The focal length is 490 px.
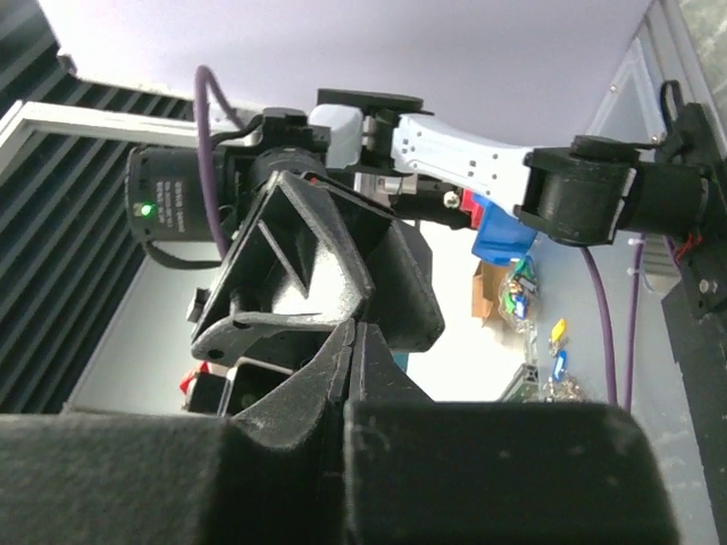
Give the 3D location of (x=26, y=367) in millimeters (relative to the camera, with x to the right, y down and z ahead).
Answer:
(-2339, 659, 3473)

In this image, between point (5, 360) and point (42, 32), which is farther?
point (5, 360)

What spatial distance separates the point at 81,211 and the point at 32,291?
2.177 ft

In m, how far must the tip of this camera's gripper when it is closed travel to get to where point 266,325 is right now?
0.067

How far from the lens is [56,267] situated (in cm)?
353.0

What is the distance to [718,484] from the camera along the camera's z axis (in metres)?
0.350

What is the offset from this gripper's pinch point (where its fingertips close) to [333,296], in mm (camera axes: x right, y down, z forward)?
(-9, -10, 13)

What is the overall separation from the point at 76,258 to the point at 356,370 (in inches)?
165.89

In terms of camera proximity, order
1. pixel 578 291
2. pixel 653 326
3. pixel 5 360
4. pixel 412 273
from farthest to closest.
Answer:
pixel 5 360, pixel 578 291, pixel 653 326, pixel 412 273

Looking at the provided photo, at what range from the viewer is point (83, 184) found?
3.557 metres

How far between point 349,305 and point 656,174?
35.7 cm

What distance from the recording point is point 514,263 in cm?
101.2

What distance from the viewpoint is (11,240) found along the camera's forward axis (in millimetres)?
3183

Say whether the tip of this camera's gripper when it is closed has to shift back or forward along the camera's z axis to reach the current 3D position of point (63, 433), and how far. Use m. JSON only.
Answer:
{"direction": "back", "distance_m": 0.116}

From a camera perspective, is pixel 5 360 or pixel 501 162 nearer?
pixel 501 162

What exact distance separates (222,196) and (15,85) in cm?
318.9

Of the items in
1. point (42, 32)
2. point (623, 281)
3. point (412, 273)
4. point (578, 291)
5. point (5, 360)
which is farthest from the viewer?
point (5, 360)

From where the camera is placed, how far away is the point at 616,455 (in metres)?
0.031

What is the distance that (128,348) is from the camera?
3.775 meters

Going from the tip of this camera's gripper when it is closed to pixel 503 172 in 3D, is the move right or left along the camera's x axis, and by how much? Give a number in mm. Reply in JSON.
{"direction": "right", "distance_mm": 129}

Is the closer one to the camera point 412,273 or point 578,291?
point 412,273

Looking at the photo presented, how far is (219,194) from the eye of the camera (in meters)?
0.292

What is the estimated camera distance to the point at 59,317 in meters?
3.694

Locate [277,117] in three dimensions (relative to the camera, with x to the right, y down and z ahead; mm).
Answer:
(-59, -108, 344)

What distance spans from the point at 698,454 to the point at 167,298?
4003 millimetres

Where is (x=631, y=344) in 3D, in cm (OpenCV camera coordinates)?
(27.9, 7.5, 50.2)

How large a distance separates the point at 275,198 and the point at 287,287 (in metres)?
0.038
